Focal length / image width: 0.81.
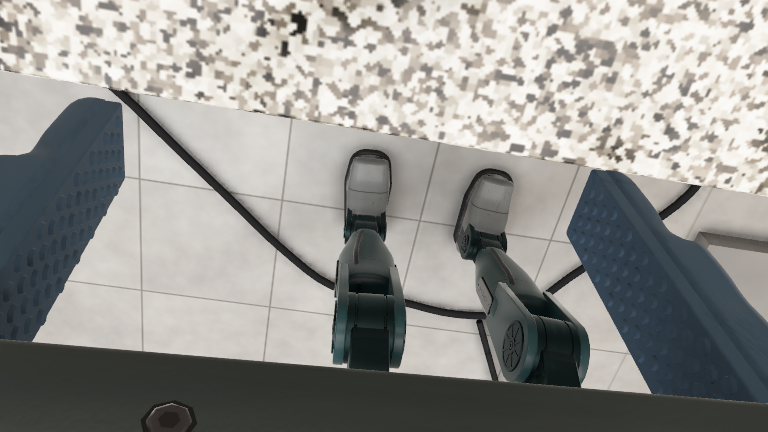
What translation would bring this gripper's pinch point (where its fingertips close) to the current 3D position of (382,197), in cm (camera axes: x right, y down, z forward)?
(0.2, -2.7, 111.7)

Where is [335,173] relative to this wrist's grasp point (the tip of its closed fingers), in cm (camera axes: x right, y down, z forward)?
(-9.6, -7.8, 116.2)

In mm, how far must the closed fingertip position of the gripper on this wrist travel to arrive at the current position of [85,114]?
62

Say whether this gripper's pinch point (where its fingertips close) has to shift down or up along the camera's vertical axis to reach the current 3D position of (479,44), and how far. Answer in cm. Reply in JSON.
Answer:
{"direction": "up", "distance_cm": 5.6}

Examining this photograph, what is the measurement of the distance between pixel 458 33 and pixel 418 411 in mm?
199

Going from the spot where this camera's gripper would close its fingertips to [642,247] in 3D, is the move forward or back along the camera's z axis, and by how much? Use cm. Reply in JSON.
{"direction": "back", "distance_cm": 2.3}

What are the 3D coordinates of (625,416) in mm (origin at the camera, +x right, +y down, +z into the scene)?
(26, 22, 68)

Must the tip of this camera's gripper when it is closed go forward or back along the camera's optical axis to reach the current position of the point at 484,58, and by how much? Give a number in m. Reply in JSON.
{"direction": "forward", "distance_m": 0.093}

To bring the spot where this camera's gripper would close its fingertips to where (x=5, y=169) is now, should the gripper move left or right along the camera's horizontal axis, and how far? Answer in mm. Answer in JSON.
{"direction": "left", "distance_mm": 60}

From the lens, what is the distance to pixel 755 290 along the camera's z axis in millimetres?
1426

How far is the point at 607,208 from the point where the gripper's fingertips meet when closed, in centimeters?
5.8

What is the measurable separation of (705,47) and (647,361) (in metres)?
0.17

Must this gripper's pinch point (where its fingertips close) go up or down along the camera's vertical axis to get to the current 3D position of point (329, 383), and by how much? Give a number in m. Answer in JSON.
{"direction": "down", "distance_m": 0.028}

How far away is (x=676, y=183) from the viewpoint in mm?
1341

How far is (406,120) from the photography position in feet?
0.85

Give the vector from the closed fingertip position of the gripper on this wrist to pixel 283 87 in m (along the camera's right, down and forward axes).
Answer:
(-0.035, -0.041, 0.098)

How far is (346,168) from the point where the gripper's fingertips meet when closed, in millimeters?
1162

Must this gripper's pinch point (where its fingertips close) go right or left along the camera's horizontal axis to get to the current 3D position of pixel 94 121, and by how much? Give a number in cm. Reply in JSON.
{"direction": "left", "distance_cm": 5.4}

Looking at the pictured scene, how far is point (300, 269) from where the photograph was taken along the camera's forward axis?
1.42 metres
